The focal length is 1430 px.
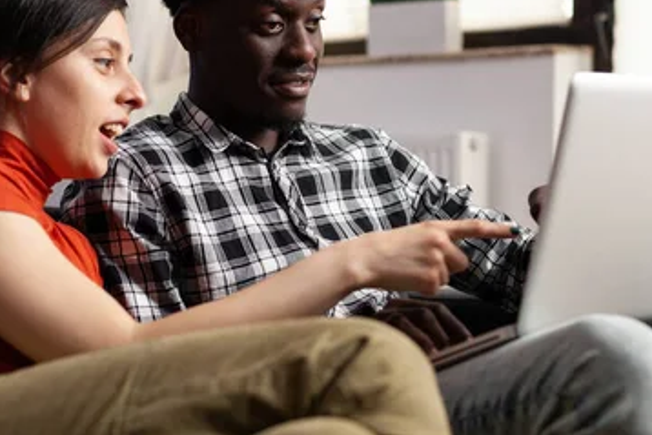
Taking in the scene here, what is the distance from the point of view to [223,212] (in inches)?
70.1

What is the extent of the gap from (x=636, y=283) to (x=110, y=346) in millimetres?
568

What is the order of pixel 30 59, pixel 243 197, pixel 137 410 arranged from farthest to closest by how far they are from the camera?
pixel 243 197 → pixel 30 59 → pixel 137 410

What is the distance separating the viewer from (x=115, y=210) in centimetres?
169

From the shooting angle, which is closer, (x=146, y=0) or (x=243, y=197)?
(x=243, y=197)

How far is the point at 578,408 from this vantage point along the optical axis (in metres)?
1.32

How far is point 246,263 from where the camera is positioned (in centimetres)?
175

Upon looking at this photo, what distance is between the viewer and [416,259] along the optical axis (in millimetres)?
1430

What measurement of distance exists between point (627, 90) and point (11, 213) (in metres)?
0.60

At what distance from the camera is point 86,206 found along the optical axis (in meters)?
1.71

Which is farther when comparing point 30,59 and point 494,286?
point 494,286

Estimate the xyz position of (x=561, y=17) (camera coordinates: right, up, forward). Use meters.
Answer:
(0.54, 0.46, 3.27)

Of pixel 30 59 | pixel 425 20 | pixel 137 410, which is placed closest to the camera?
pixel 137 410

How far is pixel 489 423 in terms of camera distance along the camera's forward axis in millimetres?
1415

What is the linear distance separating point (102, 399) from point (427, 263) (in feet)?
1.37

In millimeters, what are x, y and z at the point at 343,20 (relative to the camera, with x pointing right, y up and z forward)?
(44, 504, 3657)

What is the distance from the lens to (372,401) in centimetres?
112

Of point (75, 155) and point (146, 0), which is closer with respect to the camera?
point (75, 155)

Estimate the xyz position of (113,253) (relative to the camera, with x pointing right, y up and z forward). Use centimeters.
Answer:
(-25, -4, 168)

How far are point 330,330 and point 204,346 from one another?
10 centimetres

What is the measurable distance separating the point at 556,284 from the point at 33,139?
0.57 metres

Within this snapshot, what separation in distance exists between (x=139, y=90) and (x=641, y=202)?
1.85 feet

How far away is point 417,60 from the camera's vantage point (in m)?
3.29
